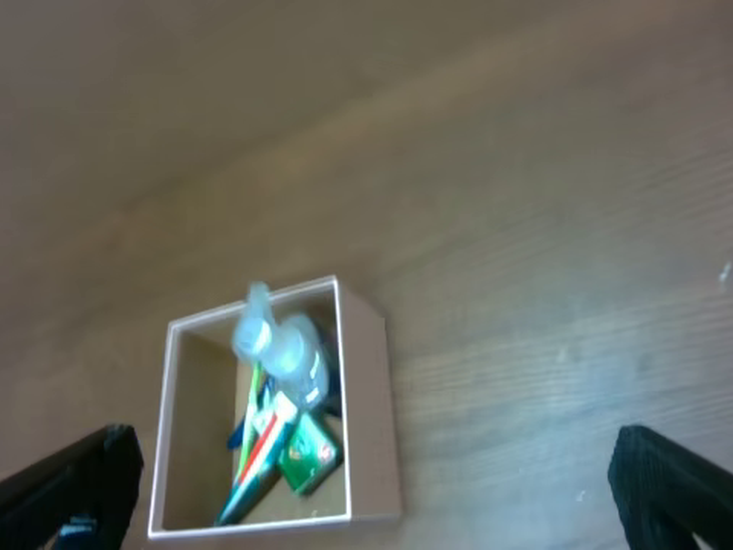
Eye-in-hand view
the green soap bar located at (309,459)_width	56 millimetres
estimated depth of the green soap bar located at (309,459)	449 millimetres
